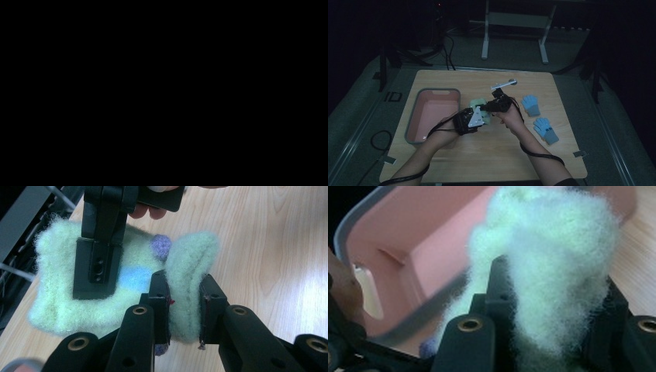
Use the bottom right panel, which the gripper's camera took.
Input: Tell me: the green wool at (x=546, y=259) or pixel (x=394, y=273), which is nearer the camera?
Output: green wool at (x=546, y=259)
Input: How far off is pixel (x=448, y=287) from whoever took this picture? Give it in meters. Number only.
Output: 0.204
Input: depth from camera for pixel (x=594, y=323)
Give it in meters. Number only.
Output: 0.076
